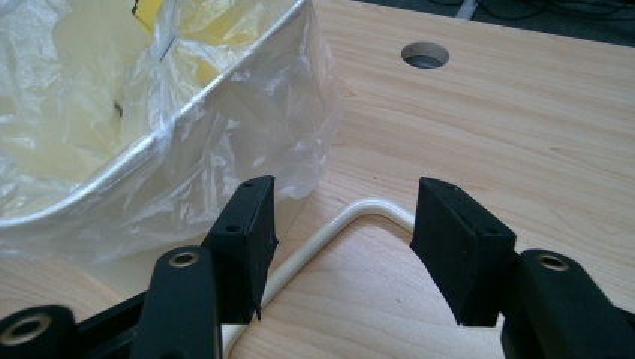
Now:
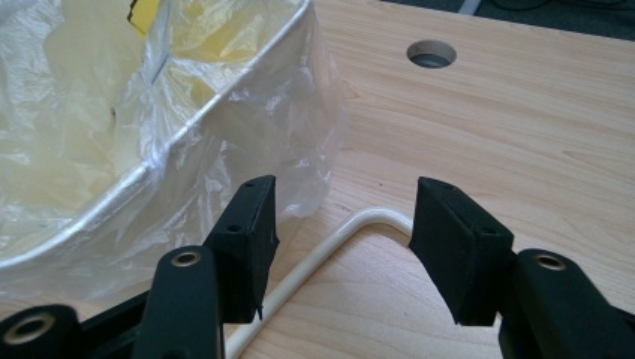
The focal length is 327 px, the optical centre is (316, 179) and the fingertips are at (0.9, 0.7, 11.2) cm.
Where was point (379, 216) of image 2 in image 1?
[373, 207]
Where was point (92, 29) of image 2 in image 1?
[97, 21]
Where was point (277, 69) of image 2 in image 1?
[277, 55]
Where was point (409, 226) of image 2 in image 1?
[405, 219]
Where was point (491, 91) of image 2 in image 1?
[483, 91]
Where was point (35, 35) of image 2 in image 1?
[44, 23]
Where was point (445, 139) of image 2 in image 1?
[438, 136]
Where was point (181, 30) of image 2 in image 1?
[188, 13]
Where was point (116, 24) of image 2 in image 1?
[120, 17]
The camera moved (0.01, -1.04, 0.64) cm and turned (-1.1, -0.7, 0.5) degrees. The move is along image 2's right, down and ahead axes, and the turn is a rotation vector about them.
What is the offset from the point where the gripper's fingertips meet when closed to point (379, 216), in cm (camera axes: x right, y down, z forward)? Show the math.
Same point in image 1: (373, 207)
Lens distortion: small
Without the rotation = (373, 207) rotated by (1.1, 0.7, -0.5) degrees = (377, 200)
Disparity in y = 200 - 216 = -16 px
Pixels from centre = 200 - 179 = 21 px
Depth = (focal length * move down - pixels from centre * move ahead) / disparity = (327 * (-1.04) - 21 * 0.64) / (-16) = (-340.08 - 13.44) / (-16) = -353.52 / (-16) = 22.1 cm
Right of the camera = (x - centre x) * depth / focal length = (379 - 316) * 22.1 / 327 = 4.3 cm
Down from the camera = (y - centre y) * depth / focal length = (216 - 179) * 22.1 / 327 = 2.5 cm
From the fingertips = (right, down, depth) - fingertips = (4.3, 2.5, 22.1) - (0.9, 0.7, 11.2) = (3.4, 1.8, 10.9) cm
Would closing now pinch that exact spot? no
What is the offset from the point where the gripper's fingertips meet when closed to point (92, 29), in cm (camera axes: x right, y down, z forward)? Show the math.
Same point in image 1: (97, 21)
Lens distortion: small
Without the rotation = (97, 21) rotated by (1.1, 0.7, -0.5) degrees = (99, 16)
Disparity in y = 16 - 29 = -13 px
Pixels from centre = 16 - 179 = -163 px
Depth = (focal length * move down - pixels from centre * move ahead) / disparity = (327 * (-1.04) - (-163) * 0.64) / (-13) = (-340.08 - (-104.32)) / (-13) = -235.76 / (-13) = 18.1 cm
Right of the camera ≈ -12.6 cm
Down from the camera ≈ -8.5 cm
From the fingertips = (right, down, depth) - fingertips = (-12.6, -8.5, 18.1) - (0.9, 0.7, 11.2) = (-13.5, -9.2, 6.9) cm
Would closing now pinch that exact spot? no
